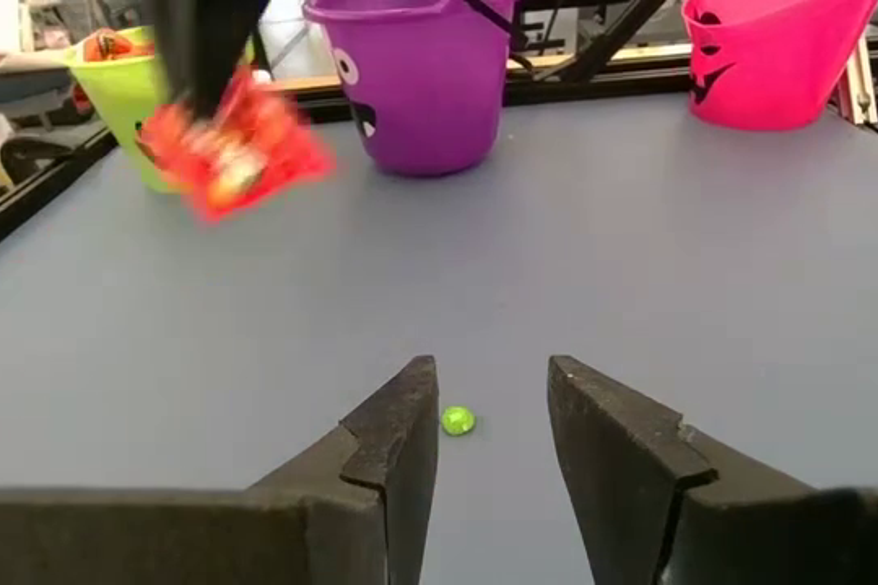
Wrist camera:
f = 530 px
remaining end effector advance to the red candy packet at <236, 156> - 14cm
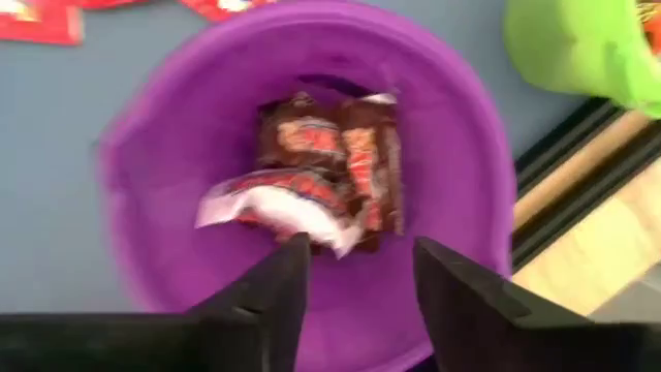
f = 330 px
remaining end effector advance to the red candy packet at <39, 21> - 15cm
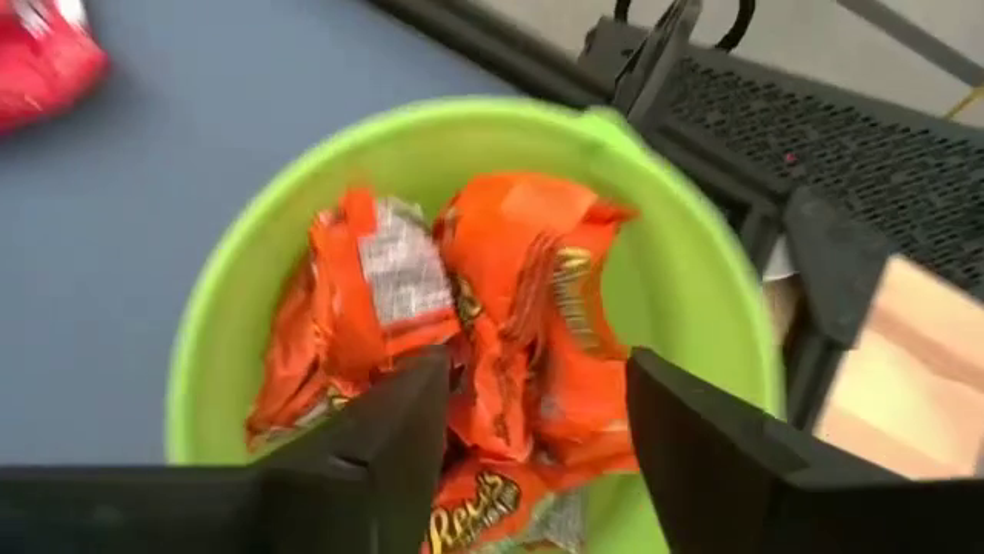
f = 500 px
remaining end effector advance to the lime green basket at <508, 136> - 3cm
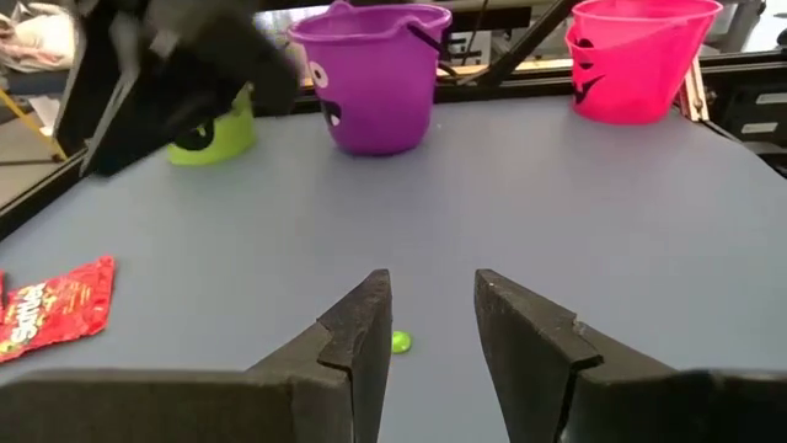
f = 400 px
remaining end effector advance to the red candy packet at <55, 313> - 14cm
